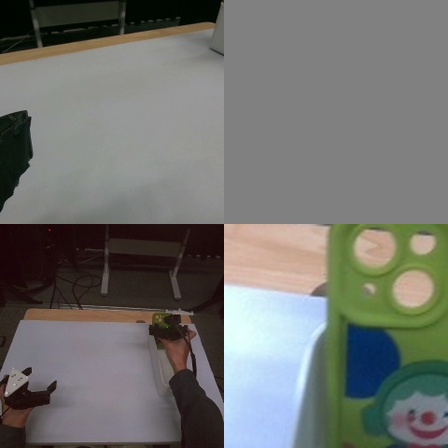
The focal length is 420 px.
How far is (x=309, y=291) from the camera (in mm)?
321

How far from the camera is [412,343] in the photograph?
14.5 cm

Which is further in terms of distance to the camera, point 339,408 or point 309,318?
point 309,318

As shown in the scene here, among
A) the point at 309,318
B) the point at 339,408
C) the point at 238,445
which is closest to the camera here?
the point at 339,408

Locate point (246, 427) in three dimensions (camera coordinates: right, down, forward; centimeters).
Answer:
(-5.1, 5.2, 23.2)

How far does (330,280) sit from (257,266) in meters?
0.216

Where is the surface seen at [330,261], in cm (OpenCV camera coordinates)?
(-0.2, -2.4, 13.2)

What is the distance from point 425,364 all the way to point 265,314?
0.518 ft

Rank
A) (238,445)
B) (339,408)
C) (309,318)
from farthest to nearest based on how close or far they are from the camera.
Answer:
1. (309,318)
2. (238,445)
3. (339,408)

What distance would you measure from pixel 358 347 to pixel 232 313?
0.521 feet

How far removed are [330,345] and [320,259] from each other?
20.8 cm

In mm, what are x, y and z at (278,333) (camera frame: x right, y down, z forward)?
(-38, -1, 272)

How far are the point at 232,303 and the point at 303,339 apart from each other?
0.060 m

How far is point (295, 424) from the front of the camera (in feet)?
0.434

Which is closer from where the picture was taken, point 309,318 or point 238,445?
point 238,445

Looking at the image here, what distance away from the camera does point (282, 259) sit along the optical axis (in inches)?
13.49

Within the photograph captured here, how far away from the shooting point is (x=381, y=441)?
163 millimetres

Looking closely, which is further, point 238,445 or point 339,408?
point 238,445

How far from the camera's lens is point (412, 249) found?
0.428ft

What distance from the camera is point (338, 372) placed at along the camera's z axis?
0.150 meters

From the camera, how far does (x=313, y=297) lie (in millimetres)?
291

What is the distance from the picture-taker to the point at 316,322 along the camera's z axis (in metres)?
0.277
